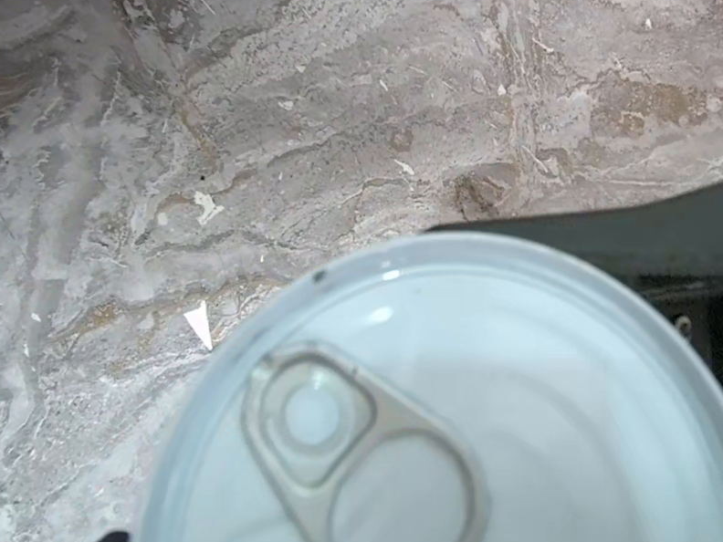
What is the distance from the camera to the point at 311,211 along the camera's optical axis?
12.06 inches

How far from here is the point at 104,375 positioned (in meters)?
0.274

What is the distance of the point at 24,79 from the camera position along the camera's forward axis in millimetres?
263

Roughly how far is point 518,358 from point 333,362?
0.077 feet

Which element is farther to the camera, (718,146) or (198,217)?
(718,146)

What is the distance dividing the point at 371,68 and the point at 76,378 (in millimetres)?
188

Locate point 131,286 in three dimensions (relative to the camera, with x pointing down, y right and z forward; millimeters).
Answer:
(5, -95, 278)

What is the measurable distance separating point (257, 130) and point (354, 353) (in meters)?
0.233

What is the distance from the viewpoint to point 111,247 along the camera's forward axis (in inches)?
10.83

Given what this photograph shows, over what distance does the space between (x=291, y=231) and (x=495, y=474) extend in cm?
23.4

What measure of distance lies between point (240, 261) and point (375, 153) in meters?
0.085

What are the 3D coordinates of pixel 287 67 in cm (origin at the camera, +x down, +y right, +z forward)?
(-9.4, -3.5, 30.2)

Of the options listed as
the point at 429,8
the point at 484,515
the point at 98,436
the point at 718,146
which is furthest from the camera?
the point at 718,146

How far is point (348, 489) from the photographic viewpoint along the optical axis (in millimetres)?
79

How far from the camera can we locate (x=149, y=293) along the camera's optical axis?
28.1 centimetres

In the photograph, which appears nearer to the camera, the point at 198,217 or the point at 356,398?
the point at 356,398

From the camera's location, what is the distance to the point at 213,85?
290 millimetres

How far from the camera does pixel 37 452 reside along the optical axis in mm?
266

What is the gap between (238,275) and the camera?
0.294 meters

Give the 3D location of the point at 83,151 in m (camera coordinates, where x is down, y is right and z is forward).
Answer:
(-0.048, -0.113, 0.271)

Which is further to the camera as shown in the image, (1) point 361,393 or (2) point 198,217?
(2) point 198,217

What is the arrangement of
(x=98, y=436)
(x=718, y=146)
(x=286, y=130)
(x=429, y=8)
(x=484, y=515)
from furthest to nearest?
(x=718, y=146)
(x=429, y=8)
(x=286, y=130)
(x=98, y=436)
(x=484, y=515)

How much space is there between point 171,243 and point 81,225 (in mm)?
35
